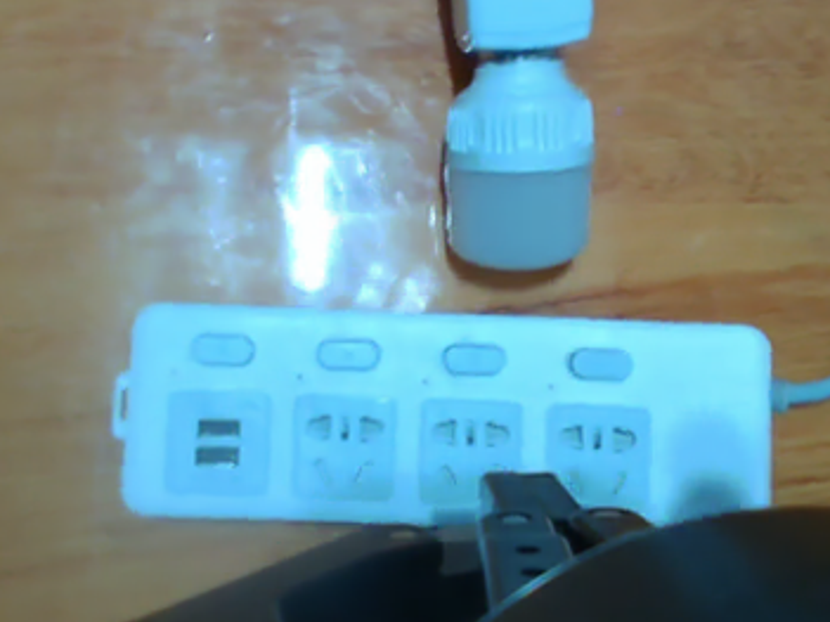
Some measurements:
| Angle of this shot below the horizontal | 85° |
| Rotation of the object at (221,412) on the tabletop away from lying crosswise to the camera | 1° |
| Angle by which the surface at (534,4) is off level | 29° |
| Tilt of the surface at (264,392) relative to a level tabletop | 1° |
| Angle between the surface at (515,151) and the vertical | 75° |
